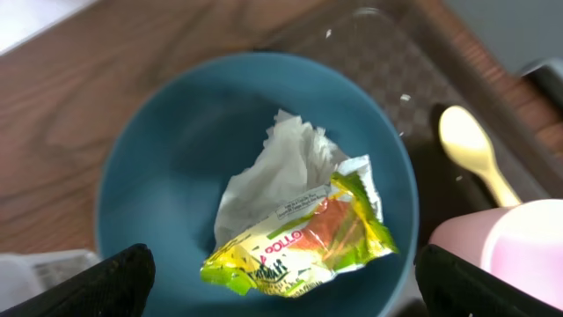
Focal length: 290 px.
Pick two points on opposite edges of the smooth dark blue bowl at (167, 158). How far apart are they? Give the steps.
True size ≈ 20.1 cm
Edge pixels: (101, 184), (415, 184)
Apparent size = 415 - 101 = 314 px
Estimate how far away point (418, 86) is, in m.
0.239
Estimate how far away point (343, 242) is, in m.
0.164
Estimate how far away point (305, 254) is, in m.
0.176
